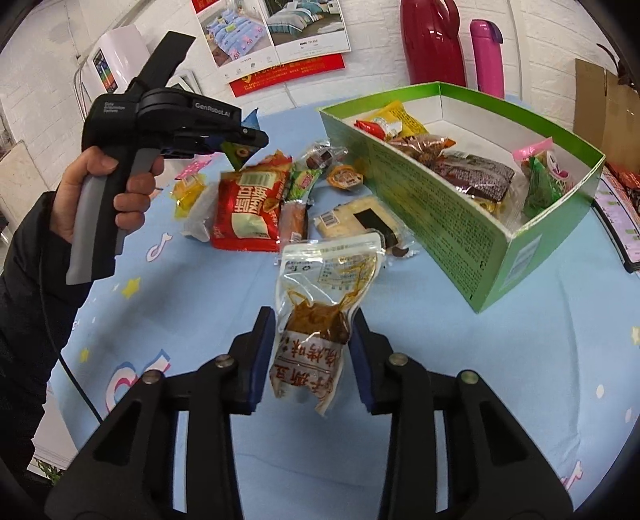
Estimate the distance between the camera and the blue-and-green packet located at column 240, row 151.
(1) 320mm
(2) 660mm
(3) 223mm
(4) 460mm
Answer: 3
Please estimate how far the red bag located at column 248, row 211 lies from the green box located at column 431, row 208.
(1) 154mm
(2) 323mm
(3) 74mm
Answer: 1
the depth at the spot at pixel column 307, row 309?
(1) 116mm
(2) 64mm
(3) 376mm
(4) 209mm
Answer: 1
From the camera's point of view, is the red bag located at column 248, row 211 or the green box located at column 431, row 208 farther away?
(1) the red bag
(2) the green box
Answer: 1
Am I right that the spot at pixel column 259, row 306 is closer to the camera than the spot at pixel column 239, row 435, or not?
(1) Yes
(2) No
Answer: 2
